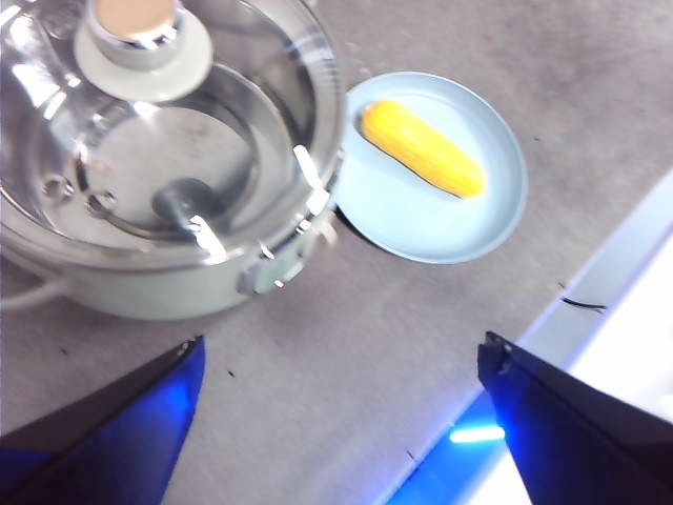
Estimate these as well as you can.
please estimate depth for the point at (324,258)
Answer:
41.8 centimetres.
The point at (406,361) is how far from the camera?
Answer:
40.4 centimetres.
If you measured from the camera, would the steamer located at (158,284) or the point at (646,128) be closer?
Answer:
The steamer located at (158,284).
the depth at the point at (384,397)?
Answer:
39.1 centimetres.
How much distance separates the camera from the point at (432,462)?
Answer:
38.3 centimetres.
How far do you reckon the point at (388,437) is from the steamer located at (158,284)?
Answer:
22.1 centimetres.
